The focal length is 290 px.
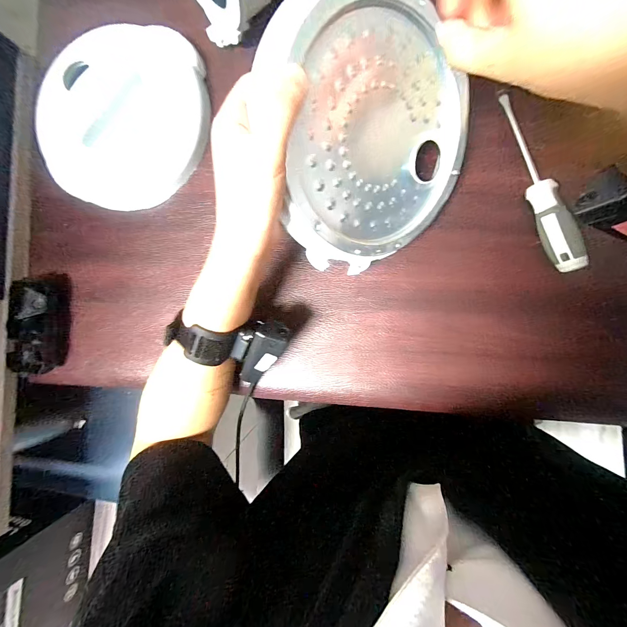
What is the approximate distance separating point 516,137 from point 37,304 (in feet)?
1.833

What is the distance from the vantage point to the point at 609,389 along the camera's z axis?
0.947ft

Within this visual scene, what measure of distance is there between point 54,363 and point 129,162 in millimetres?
255

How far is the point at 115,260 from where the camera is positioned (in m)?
0.347

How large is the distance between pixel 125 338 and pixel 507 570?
396mm

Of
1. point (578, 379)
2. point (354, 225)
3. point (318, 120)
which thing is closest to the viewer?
point (318, 120)

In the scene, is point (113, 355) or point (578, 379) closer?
point (578, 379)

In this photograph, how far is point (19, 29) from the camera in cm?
37.5

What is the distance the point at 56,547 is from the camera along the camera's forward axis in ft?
1.395

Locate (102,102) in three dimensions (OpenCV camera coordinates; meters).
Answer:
(-0.240, -0.240, 0.327)

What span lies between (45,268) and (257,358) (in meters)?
0.306

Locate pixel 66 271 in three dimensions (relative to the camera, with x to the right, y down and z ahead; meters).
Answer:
(-0.303, -0.052, 0.353)

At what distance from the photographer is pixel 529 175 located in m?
0.284

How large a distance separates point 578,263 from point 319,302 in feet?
0.806

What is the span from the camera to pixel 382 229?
0.272m

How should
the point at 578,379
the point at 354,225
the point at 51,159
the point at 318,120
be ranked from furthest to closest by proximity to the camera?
the point at 51,159 > the point at 578,379 > the point at 354,225 > the point at 318,120

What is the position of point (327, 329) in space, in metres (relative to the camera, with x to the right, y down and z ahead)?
(0.015, 0.018, 0.319)

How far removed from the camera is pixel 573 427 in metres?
0.363

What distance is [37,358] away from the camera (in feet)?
1.095

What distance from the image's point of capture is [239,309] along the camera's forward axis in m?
0.234

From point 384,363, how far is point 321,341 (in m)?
0.072

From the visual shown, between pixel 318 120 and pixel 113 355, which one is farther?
pixel 113 355
